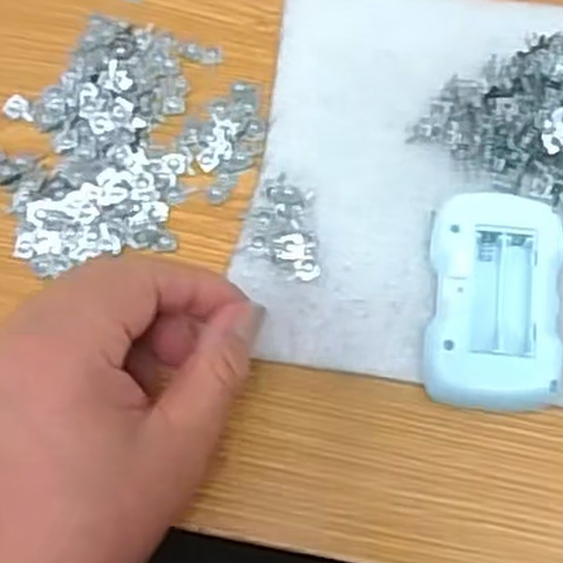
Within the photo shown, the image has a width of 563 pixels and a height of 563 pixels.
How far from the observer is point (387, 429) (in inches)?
12.70

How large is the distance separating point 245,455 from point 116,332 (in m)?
0.083

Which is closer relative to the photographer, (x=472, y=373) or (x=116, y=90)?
(x=472, y=373)

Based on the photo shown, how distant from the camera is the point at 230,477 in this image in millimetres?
320

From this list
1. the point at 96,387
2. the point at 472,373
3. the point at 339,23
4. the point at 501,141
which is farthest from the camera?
the point at 339,23

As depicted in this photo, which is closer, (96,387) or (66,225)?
(96,387)

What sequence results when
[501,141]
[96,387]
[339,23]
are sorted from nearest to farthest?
[96,387]
[501,141]
[339,23]

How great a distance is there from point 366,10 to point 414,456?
0.204m

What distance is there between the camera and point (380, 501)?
0.314 m

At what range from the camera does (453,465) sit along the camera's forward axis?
1.041 ft

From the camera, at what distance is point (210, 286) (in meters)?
0.301

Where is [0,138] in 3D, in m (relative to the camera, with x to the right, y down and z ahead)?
(-0.123, -0.063, 0.384)

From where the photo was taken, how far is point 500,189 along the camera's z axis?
342 millimetres

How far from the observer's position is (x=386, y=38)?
0.371 m

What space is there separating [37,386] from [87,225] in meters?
0.117

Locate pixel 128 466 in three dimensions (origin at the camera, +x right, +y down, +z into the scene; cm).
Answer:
(-4.6, 5.6, 26.1)

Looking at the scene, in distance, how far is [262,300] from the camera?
33.6 centimetres

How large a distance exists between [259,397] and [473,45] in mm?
181

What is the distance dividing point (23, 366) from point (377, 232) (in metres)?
0.150

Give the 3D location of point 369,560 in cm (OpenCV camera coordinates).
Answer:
(3.4, 10.5, 31.1)

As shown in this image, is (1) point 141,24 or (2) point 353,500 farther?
(1) point 141,24

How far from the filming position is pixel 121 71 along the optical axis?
386mm

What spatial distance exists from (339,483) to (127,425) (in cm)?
9.3
